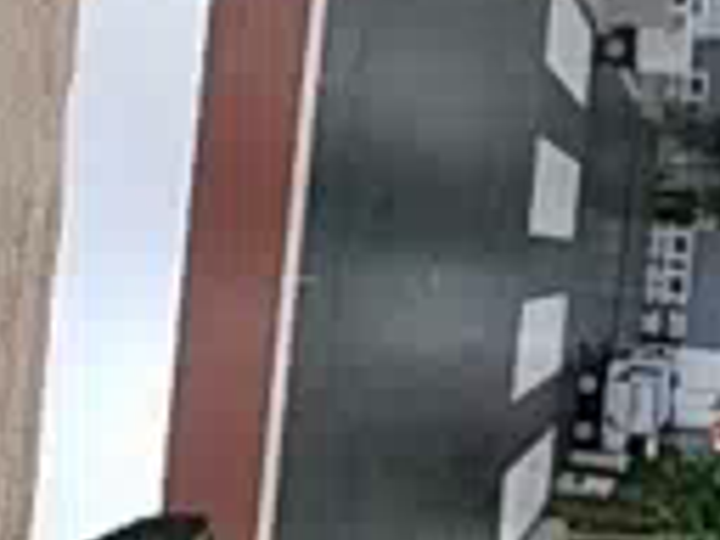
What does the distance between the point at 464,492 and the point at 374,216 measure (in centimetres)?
203.7

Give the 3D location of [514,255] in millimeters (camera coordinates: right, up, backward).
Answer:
(782, 69, -6164)

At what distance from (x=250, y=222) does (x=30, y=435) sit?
247.2 centimetres

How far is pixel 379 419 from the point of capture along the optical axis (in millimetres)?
4137

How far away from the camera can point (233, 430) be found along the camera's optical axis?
300.3 centimetres

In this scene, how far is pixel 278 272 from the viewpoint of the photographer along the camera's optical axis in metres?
3.15

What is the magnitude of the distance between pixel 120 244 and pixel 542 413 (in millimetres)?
7281

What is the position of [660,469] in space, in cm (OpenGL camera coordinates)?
(217.3, -146.6, -872.8)

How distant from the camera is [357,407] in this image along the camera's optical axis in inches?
153.54

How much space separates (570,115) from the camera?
7.44 metres

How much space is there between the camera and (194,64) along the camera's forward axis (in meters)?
0.61

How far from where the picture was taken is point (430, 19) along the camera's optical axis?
13.992ft

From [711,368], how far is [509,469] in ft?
9.66

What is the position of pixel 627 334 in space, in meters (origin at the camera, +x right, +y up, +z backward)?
(2.011, -0.498, -9.121)

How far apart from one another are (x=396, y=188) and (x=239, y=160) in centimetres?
125.9

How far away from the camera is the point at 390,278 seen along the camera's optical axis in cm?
412.4

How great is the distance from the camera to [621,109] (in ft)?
29.16
